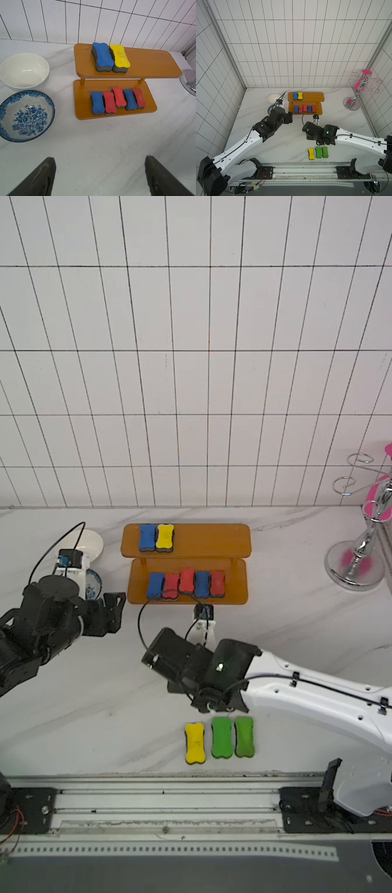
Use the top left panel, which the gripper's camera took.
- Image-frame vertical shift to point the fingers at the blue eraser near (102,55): Up.
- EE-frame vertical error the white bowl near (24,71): Up: 0.005 m.
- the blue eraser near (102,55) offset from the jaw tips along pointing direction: 0.187 m.
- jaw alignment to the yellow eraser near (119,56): Right: 0.052 m; up: 0.054 m.
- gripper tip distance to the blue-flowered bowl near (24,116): 0.268 m.
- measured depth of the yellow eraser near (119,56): 0.247 m.
